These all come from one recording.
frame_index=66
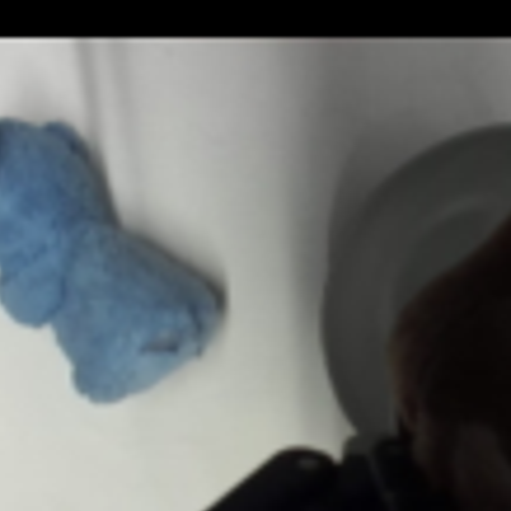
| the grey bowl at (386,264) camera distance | 31.0 cm |
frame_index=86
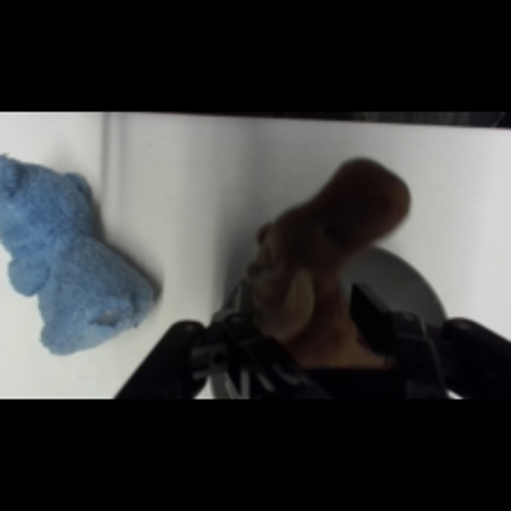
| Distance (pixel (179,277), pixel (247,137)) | 14.0 cm |
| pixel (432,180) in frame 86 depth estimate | 25.7 cm |
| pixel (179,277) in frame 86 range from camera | 25.2 cm |
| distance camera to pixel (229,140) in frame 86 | 24.7 cm |
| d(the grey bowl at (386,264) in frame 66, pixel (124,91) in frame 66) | 16.7 cm |
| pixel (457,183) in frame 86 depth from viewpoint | 25.8 cm |
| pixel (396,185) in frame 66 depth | 30.8 cm |
